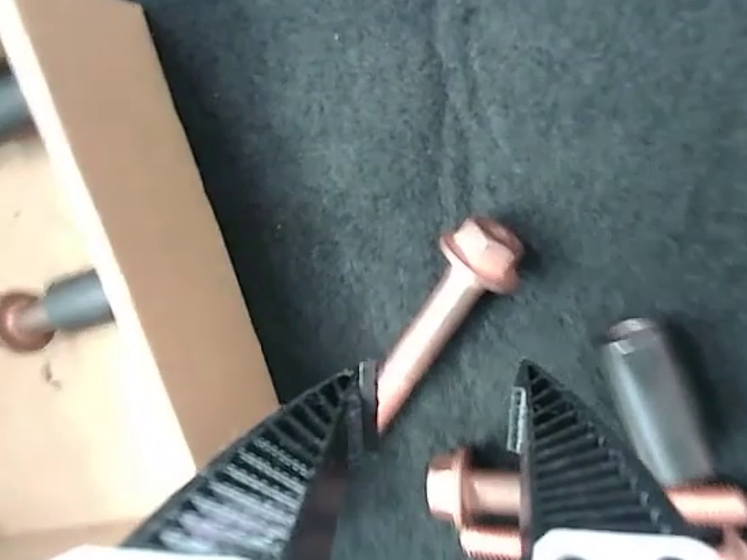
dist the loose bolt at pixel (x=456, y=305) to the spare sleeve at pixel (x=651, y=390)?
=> Approximately 4.8 cm
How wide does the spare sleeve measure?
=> Approximately 1.8 cm
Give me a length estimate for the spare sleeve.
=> Approximately 4.0 cm
